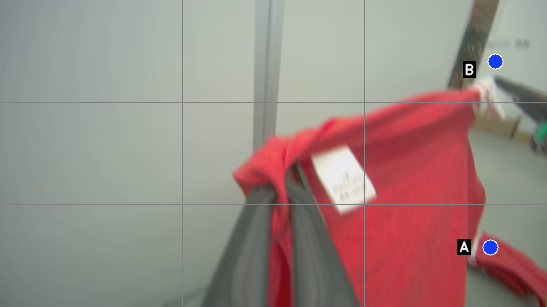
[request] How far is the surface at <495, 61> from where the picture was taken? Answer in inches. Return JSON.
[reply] {"estimate_in": 107.7}
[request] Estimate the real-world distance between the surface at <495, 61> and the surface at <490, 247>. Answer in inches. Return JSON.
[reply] {"estimate_in": 148.3}
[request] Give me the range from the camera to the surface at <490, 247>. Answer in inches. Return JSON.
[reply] {"estimate_in": 16.8}
